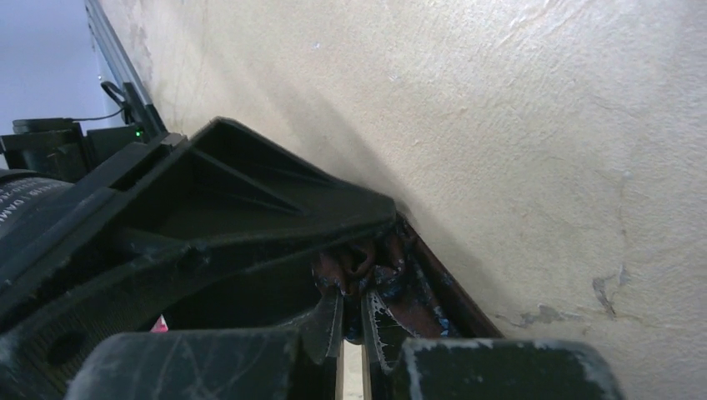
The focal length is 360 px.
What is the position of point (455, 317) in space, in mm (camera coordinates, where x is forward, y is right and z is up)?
(143, 38, -44)

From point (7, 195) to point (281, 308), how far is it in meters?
0.10

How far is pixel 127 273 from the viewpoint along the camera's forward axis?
90 millimetres

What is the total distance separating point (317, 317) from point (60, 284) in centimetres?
6.3

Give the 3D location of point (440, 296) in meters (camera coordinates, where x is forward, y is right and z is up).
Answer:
(0.146, 0.033, -0.037)

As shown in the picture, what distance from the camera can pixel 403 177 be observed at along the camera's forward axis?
15.3cm

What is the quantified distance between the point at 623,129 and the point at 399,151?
79mm

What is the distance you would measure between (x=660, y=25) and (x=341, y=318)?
105mm

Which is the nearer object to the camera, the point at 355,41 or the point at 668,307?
the point at 668,307

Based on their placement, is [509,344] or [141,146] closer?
[509,344]

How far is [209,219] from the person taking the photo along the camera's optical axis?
12.5cm

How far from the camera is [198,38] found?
28.7cm

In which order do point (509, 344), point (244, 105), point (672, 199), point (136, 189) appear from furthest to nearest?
point (244, 105) → point (136, 189) → point (672, 199) → point (509, 344)

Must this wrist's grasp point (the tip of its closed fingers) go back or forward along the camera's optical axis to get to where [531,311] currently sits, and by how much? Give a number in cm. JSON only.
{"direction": "back", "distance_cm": 2.3}

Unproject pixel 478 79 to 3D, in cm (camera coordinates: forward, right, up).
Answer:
(11.7, 3.8, 4.0)

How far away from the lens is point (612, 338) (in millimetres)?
105

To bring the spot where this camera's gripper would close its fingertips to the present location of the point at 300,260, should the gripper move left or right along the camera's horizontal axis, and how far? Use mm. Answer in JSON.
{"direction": "left", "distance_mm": 24}

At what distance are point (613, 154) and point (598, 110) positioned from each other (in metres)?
0.01

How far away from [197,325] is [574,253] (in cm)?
13.8

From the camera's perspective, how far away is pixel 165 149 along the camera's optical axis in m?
0.14

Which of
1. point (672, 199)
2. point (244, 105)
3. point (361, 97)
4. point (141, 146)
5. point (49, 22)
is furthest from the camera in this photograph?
point (49, 22)

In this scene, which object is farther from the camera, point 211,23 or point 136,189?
point 211,23

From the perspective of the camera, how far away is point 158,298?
10.0 centimetres

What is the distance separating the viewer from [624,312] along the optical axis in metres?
0.10

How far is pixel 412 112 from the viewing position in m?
0.14

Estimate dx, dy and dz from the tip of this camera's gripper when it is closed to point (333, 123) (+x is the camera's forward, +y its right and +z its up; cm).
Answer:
(3.5, -1.1, 7.6)

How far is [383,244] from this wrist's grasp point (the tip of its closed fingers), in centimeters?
2.4
